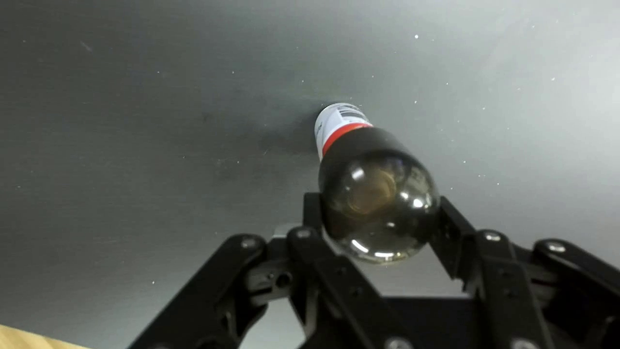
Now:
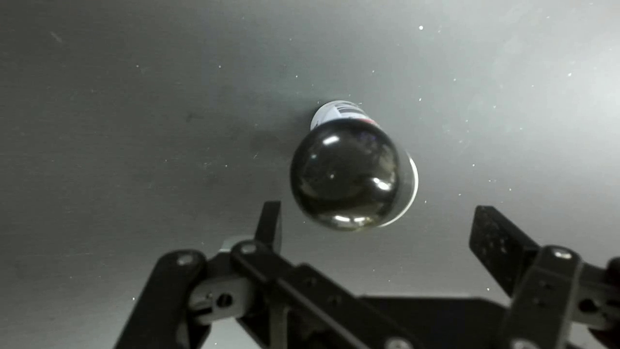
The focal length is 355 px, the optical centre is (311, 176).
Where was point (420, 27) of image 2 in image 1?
[416, 36]
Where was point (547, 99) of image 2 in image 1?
[533, 101]
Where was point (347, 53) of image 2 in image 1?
[348, 60]
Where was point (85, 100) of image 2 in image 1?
[112, 103]
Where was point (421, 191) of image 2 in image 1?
hidden
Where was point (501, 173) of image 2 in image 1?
[489, 169]
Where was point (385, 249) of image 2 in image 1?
hidden
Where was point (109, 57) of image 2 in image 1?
[133, 64]
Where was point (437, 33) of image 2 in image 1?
[431, 41]
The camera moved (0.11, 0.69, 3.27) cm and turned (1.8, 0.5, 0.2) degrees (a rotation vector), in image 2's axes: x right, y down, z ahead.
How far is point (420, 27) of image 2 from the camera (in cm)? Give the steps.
Match in image 1: (416, 36)
Lens distortion: small
Corrected for the turn = (416, 36) rotated by (-1.8, -0.5, -0.2) degrees = (411, 49)
Shift in y = 49 − 27 = 22 px
Pixels from centre = 49 − 176 = -127 px
Depth = (focal length × move down − pixels from centre × move ahead) ÷ shift = (355 × 0.69 − (-127) × 3.27) ÷ 22 = (244.95 − (-415.29)) ÷ 22 = 660.24 ÷ 22 = 30.0 cm
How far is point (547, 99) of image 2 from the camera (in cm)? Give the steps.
Match in image 1: (533, 101)
Lens distortion: small
Corrected for the turn = (533, 101) rotated by (-1.8, -0.5, -0.2) degrees = (527, 112)
Shift in x = 527 − 547 = -20 px
Pixels from centre = 527 − 311 = 216 px
Depth = (focal length × move right − pixels from centre × move ahead) ÷ shift = (355 × 0.11 − 216 × 3.27) ÷ (-20) = (39.05 − 706.32) ÷ (-20) = -667.27 ÷ (-20) = 33.4 cm
